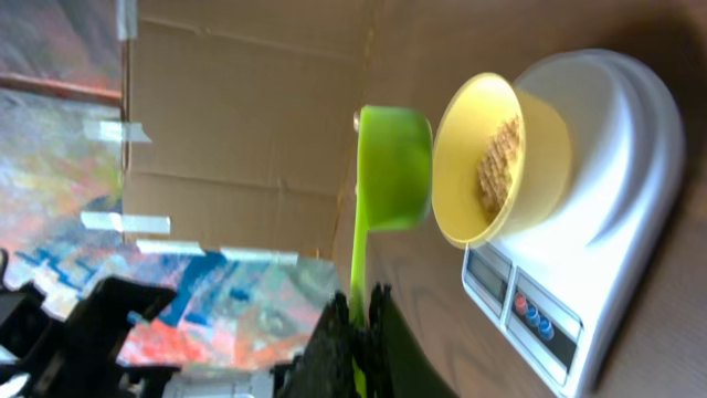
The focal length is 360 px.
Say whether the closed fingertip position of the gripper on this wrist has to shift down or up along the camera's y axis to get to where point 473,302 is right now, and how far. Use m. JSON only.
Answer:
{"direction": "down", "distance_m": 0.073}

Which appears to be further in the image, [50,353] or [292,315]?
[292,315]

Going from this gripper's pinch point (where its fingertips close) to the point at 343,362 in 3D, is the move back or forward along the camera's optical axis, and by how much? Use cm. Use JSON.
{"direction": "back", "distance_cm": 2.7}

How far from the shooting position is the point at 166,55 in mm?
889

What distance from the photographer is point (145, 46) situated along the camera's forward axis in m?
0.877

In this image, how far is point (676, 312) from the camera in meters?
0.189

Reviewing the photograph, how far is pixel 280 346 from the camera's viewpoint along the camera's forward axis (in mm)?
1200

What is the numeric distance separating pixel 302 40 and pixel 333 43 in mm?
80

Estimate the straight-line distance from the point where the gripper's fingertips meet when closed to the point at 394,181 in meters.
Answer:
0.044

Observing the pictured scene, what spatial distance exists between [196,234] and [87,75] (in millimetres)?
485

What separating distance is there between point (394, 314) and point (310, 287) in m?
1.119

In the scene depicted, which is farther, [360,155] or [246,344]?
[246,344]

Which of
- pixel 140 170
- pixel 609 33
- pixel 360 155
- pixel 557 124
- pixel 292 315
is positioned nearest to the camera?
pixel 360 155

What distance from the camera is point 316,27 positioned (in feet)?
3.010

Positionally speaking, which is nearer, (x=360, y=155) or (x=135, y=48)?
(x=360, y=155)

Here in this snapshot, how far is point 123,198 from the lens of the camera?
0.978 m

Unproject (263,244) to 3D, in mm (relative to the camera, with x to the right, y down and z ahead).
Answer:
(-262, 144, 1083)

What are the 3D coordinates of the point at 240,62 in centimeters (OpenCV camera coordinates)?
(-28.2, -34.5, 91.7)

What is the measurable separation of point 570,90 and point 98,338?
17.91 inches

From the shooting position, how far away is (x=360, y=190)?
0.110 m

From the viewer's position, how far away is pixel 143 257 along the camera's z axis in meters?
1.034

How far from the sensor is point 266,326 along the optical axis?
1170 mm

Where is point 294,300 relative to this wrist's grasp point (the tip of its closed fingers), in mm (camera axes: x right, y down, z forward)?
(-180, 298, 1064)

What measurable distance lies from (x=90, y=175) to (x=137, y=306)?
765mm

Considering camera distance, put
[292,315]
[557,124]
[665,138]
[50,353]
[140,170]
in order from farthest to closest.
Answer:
[292,315] > [140,170] > [50,353] > [557,124] > [665,138]

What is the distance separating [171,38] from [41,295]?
758 millimetres

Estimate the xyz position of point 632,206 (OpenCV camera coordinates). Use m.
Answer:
(0.154, 0.005, 0.193)
